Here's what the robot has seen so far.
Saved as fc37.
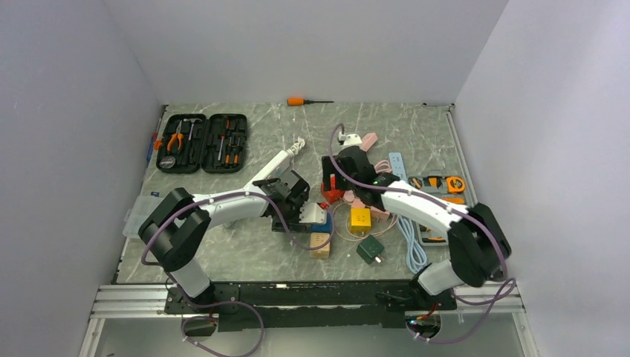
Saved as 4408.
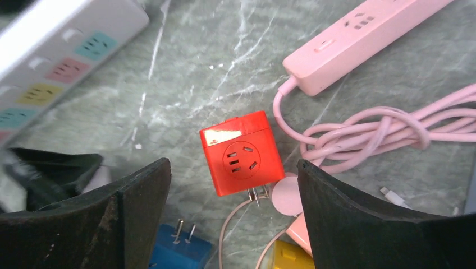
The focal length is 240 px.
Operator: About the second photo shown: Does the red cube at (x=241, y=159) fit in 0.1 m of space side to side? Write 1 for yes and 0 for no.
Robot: 1
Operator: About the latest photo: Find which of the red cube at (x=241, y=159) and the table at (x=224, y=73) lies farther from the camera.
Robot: The table
